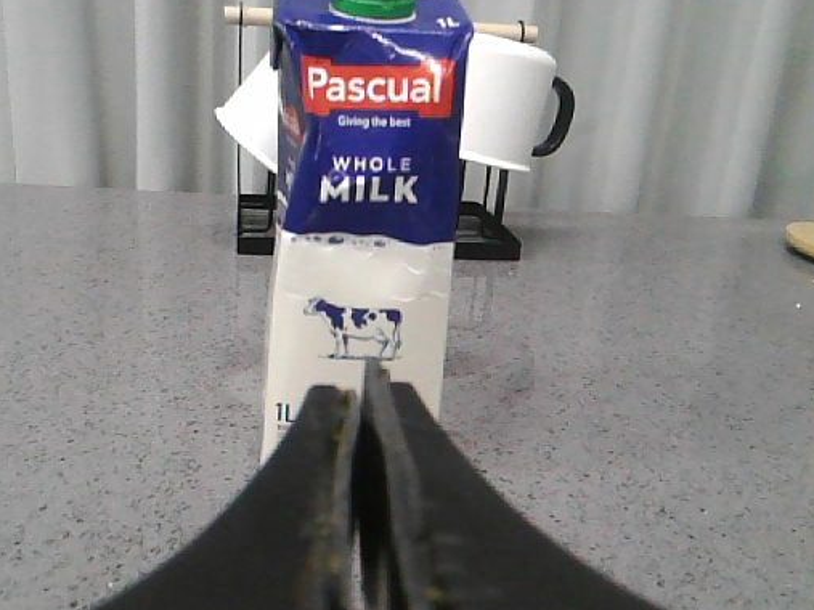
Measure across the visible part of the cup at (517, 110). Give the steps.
True size: about 8.8 cm
Edges: (511, 169), (525, 45)
Size in the image = sqrt((525 - 511)^2 + (169 - 45)^2) = 125 px
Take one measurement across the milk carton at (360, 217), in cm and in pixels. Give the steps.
True size: about 6.8 cm
Edges: (278, 215), (454, 220)
Size in the image = sqrt((454 - 278)^2 + (220 - 215)^2) = 176 px
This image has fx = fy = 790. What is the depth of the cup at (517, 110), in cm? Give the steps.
Distance = focal length * true size / size in the image = 790 * 8.8 / 125 = 55.6 cm
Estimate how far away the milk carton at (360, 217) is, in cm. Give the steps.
Distance = focal length * true size / size in the image = 790 * 6.8 / 176 = 30.5 cm
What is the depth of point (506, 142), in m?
0.573
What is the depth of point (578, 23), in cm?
75.5
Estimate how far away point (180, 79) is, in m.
0.744
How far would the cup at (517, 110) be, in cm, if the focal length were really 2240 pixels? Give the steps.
Distance = focal length * true size / size in the image = 2240 * 8.8 / 125 = 157.7 cm
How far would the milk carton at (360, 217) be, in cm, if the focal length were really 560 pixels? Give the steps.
Distance = focal length * true size / size in the image = 560 * 6.8 / 176 = 21.6 cm
